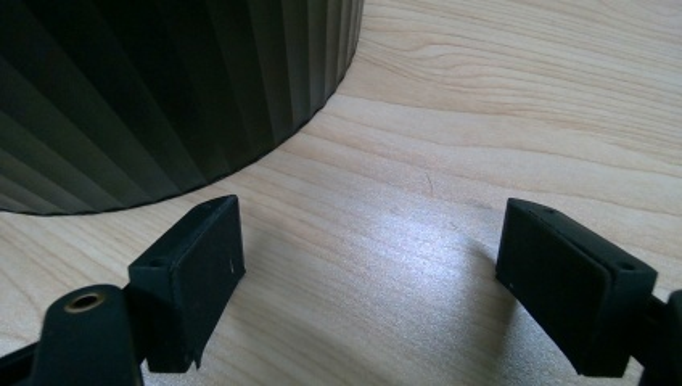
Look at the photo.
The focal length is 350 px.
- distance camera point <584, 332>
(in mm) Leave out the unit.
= 62
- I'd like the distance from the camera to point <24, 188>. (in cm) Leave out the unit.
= 9.4
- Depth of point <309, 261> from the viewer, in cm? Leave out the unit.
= 10.4
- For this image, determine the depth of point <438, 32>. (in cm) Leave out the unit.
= 15.7
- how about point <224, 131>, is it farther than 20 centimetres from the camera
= no
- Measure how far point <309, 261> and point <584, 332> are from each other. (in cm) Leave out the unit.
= 6.8
